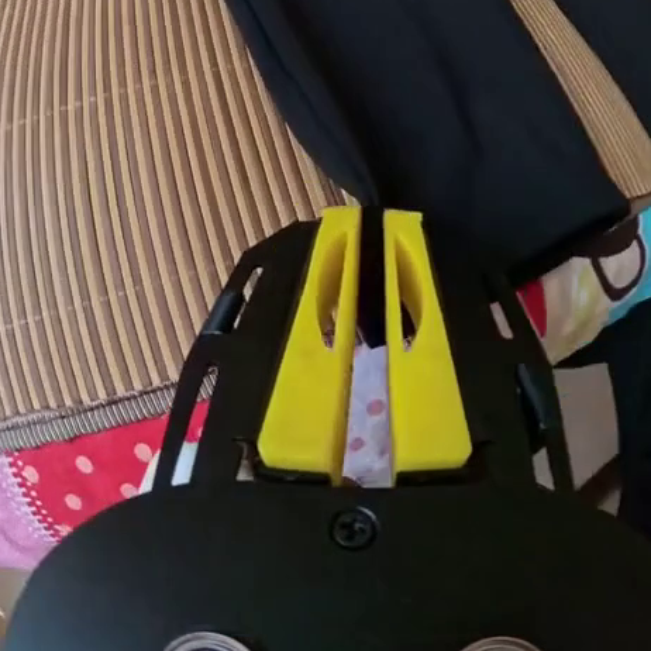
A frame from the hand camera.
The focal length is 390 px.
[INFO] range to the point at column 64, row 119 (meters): 0.157
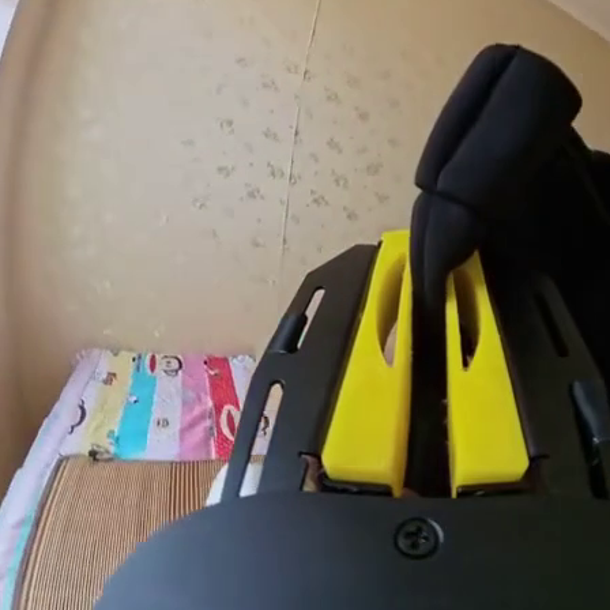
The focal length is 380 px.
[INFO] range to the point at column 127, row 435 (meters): 1.296
